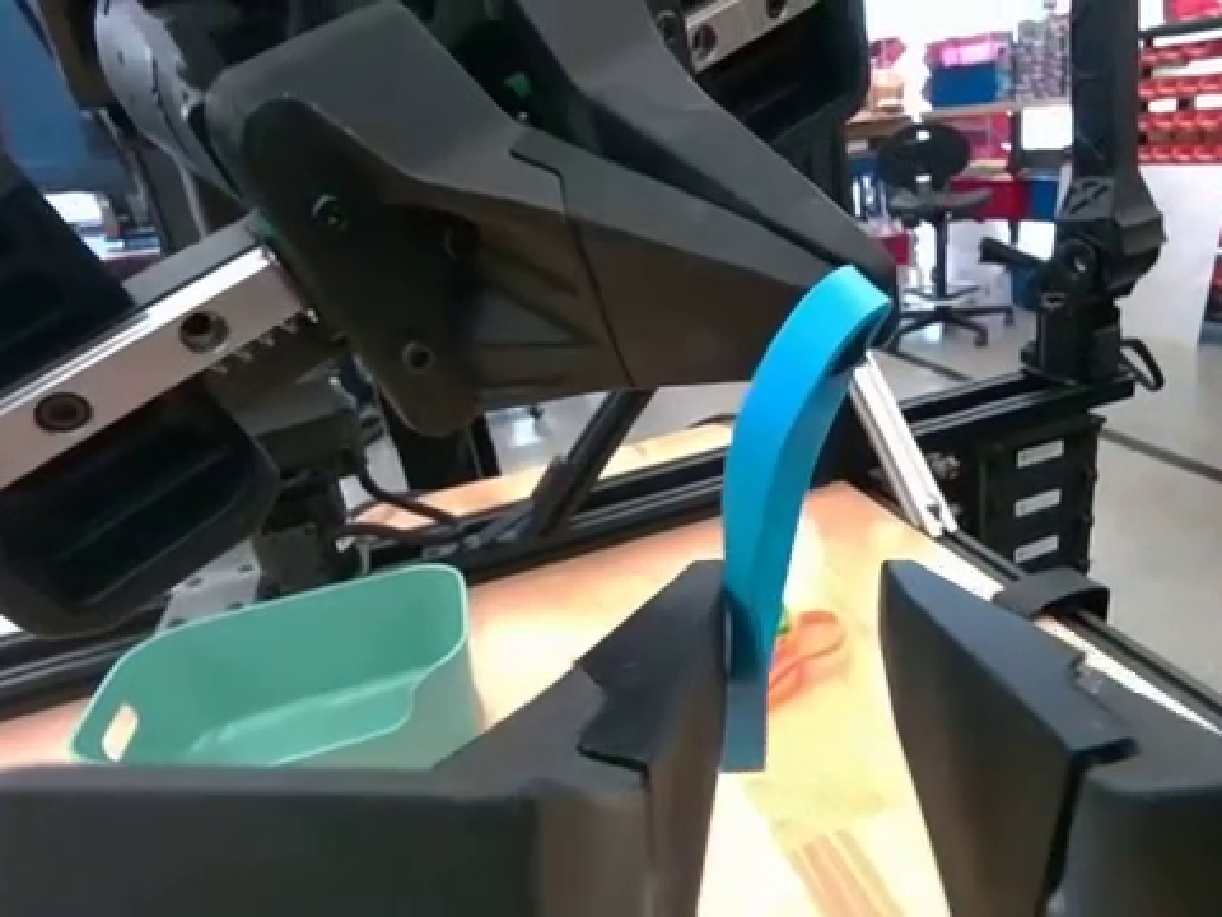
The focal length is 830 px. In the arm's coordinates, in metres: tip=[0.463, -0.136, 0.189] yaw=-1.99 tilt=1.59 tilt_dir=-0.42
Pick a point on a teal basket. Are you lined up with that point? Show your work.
Teal basket: at (316, 678)
Spot straight below the gripper: (811, 610)
Error right in the image ≈ -0.244 m
Error up in the image ≈ 0.257 m, ignoring height (the point only appears below the landing spot because of the viewpoint)
Image right, in the arm's axes = (cos(yaw), sin(yaw)) = (cos(-1.99), sin(-1.99)) = (-0.407, -0.913)
Image up, in the arm's axes = (-sin(yaw), cos(yaw)) = (0.913, -0.407)
Move = error right × image right + error up × image up = -0.244 × (-0.407, -0.913) + 0.257 × (0.913, -0.407) = (0.334, 0.118) m
New position = tip + move = (0.463, -0.136) + (0.334, 0.118) = (0.797, -0.018) m
Length of the move = √(0.334² + 0.118²) = 0.354 m
Lined up (within 0.02 m)? 0.354 ≥ 0.02, so no
